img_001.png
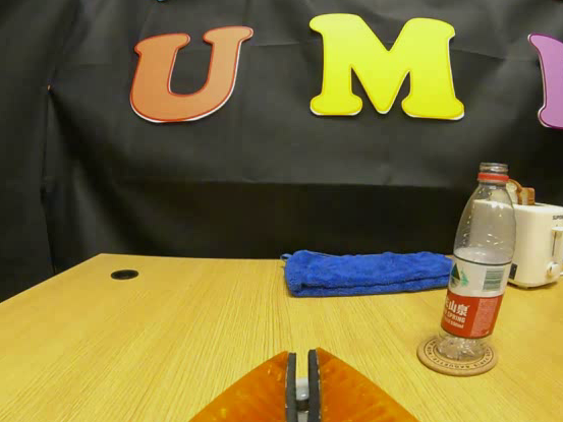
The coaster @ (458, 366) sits 24.1 cm from the camera.
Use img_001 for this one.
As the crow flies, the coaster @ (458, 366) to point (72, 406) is 34.5 cm.
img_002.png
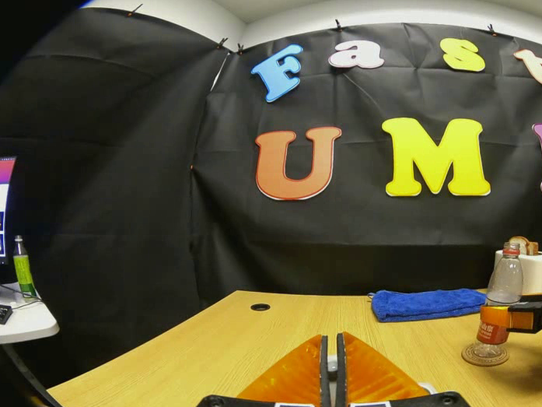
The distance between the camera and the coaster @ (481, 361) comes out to 19.3 cm.
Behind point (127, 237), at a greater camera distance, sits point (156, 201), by 11.4 cm.
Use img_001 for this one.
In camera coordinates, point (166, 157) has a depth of 69.0 cm.
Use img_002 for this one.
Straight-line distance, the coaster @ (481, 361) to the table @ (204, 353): 45.6 cm.
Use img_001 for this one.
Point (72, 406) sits 17.3 cm from the camera.
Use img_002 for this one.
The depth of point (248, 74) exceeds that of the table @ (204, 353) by 67.6 cm.
